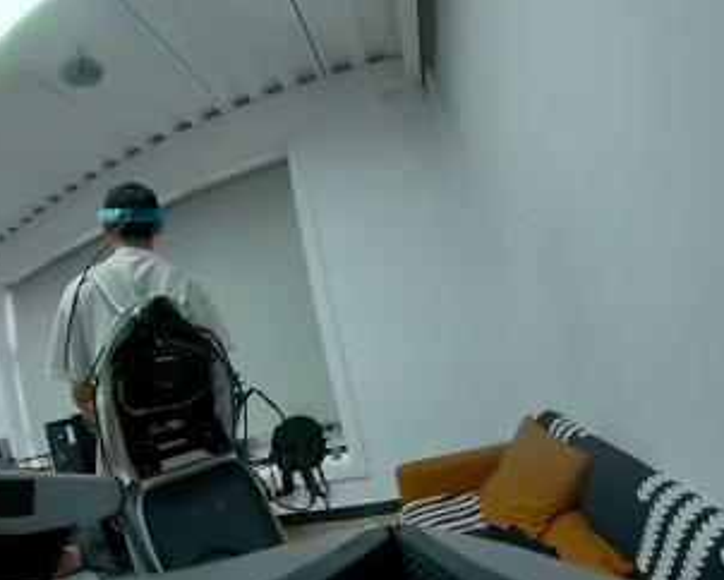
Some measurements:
Q: Say the depth of the sofa at 528,475. I need it in metres. No need to be exact. Digits only.
A: 0.9
Q: The spot at pixel 516,375 and the spot at pixel 473,358: which of them is farther from the lens?
A: spot at pixel 473,358
Q: If I drew a straight line from the sofa at 528,475 to the spot at pixel 240,336, how long would it be? I need it in metres. No need to be exact. Digits only.
A: 1.9
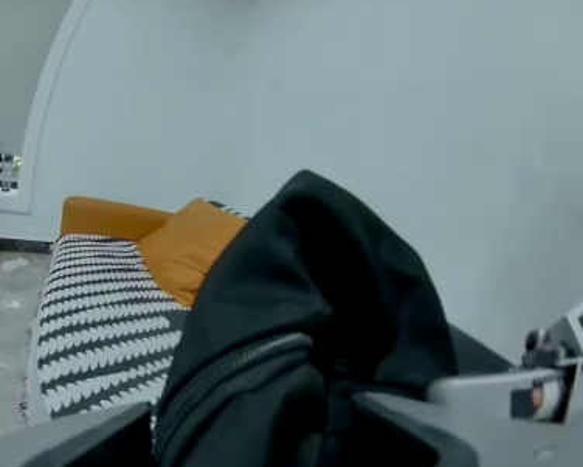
Q: Say the depth of the spot at pixel 140,362. I need it in metres. No need to be exact. Digits only.
A: 0.3
Q: The spot at pixel 76,245 and the spot at pixel 127,287: which of them is farther from the lens?
A: spot at pixel 76,245
Q: If I drew a straight line from the spot at pixel 34,391 to the spot at pixel 76,245, how long would it be? I need it in metres. No need to be exact. Digits only.
A: 0.6
